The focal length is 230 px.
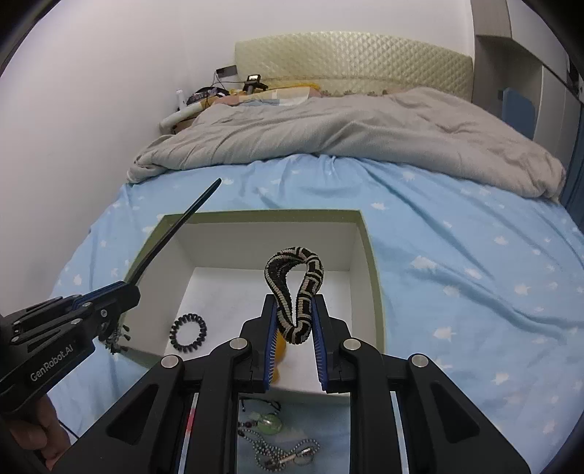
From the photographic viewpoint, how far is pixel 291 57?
1.11m

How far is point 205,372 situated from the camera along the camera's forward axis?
62 mm

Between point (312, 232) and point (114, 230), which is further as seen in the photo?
point (114, 230)

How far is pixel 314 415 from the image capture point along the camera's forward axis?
17.8 cm

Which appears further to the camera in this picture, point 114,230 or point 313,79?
point 313,79

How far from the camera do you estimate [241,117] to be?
825mm

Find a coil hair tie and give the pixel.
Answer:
[189,332]

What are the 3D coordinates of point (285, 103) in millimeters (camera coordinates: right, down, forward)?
(-22, -767, 1065)

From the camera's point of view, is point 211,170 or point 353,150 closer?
point 353,150

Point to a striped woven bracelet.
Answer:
[295,287]

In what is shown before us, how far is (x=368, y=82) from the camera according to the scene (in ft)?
3.75

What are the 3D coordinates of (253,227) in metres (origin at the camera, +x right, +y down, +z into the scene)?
(-0.041, -0.017, 0.251)

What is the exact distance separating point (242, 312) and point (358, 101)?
3.288 ft

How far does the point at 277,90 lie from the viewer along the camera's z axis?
3.554 feet

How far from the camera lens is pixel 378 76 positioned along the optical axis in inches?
42.89

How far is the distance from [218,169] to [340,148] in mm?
325

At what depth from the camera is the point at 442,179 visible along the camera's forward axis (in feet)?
1.43

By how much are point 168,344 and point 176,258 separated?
0.386 ft

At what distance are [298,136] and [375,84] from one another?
1137 mm
